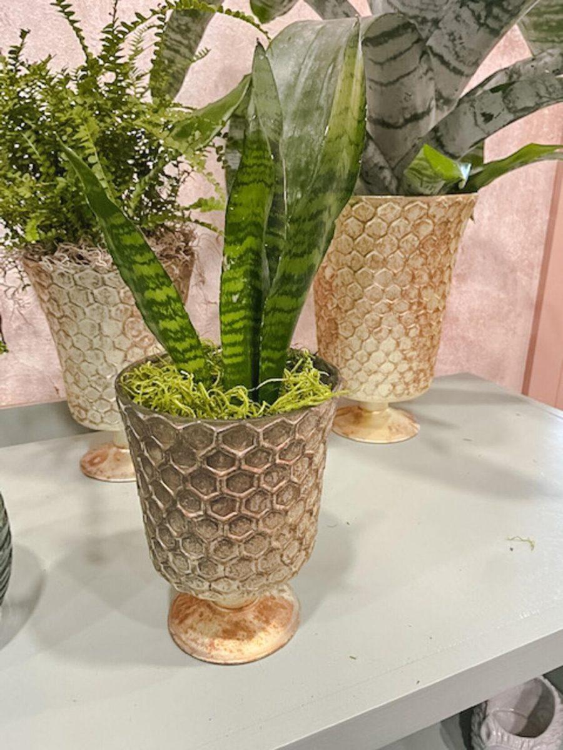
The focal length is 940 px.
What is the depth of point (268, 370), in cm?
56.8
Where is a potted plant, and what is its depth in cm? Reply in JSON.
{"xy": [254, 383], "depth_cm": 58.7}
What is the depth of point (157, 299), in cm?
56.0
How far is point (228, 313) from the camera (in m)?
0.574
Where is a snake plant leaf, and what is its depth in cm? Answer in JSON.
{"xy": [311, 166], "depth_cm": 55.6}
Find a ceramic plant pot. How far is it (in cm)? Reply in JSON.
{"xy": [229, 521], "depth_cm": 55.3}
